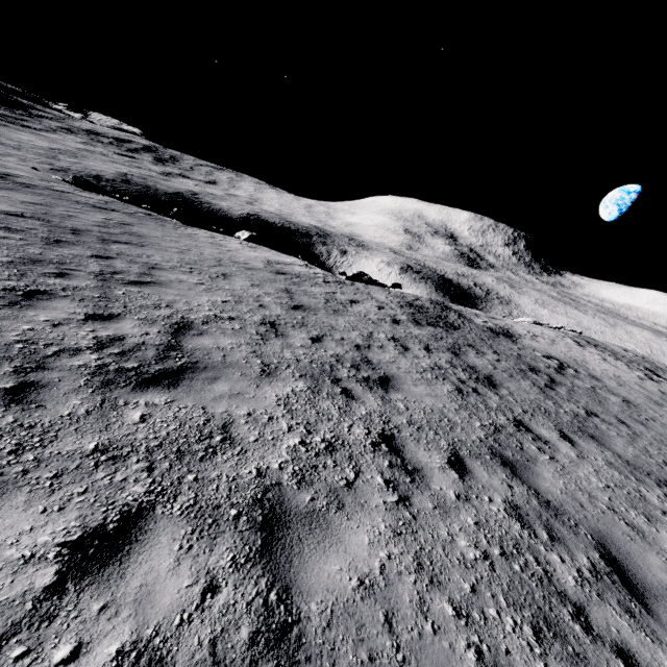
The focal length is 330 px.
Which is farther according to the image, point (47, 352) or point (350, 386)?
point (350, 386)

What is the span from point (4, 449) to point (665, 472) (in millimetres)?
10938

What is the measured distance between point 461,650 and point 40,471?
3.30 metres

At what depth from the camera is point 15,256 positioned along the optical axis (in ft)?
20.6

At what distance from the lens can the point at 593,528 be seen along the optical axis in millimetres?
4383

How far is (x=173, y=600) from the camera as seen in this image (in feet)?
6.58

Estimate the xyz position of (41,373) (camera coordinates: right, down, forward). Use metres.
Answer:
(-3.10, 0.43, 3.54)

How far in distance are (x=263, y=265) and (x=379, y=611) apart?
13429mm

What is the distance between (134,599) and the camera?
76.7 inches

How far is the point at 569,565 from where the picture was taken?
3.54 m

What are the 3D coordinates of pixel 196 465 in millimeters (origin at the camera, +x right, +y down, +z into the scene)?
(-1263, 1215, 3074)

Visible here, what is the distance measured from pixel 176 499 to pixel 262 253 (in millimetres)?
16102

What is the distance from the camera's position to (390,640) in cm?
221

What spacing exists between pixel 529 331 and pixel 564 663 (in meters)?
21.8

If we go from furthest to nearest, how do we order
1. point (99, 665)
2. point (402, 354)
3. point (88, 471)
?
point (402, 354) > point (88, 471) > point (99, 665)

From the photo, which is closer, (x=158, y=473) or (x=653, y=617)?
(x=158, y=473)

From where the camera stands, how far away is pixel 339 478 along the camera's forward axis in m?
3.54

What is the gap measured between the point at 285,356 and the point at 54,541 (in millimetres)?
4317

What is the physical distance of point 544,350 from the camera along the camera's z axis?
1653 cm

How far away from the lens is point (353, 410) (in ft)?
17.0

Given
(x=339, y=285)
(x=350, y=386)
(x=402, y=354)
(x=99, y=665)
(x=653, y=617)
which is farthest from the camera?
(x=339, y=285)

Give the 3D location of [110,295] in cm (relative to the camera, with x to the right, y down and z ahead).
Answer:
(-417, -71, 625)

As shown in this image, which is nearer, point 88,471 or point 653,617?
point 88,471
